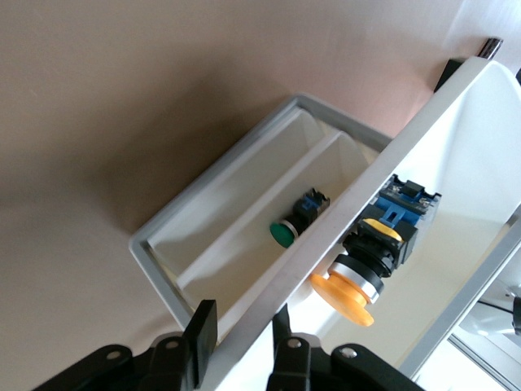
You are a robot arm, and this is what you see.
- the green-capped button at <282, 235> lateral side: right
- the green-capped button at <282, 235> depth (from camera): 14.3 inches
